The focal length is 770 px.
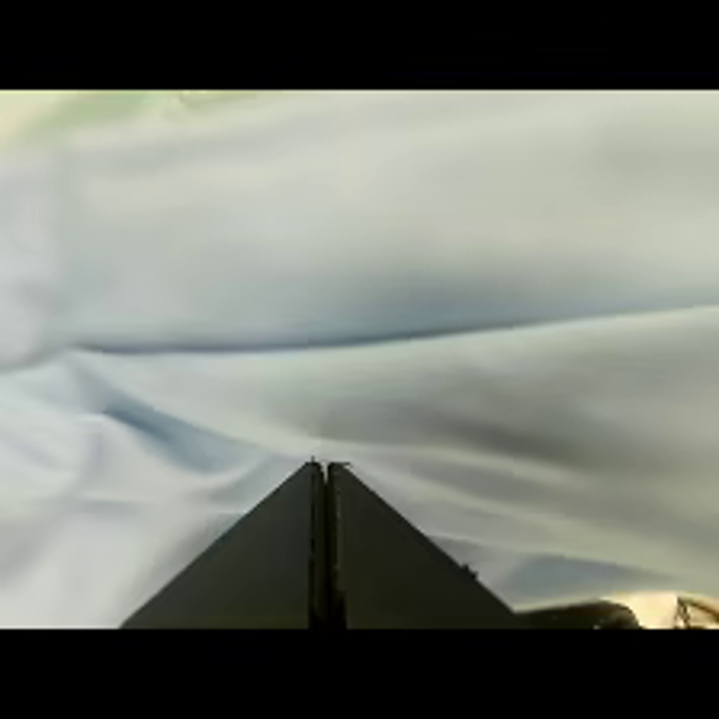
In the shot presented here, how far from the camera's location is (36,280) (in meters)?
0.244

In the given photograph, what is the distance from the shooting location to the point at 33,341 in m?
0.249

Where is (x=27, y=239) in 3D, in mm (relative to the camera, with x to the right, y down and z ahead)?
(-96, -41, 240)

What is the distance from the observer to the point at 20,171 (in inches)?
9.22

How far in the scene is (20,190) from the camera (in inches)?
9.27

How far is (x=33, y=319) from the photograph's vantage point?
0.246m

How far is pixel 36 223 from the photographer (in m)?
0.241

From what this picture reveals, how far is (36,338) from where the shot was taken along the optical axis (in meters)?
0.249

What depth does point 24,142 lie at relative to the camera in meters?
0.233

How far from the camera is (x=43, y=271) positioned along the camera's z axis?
245mm
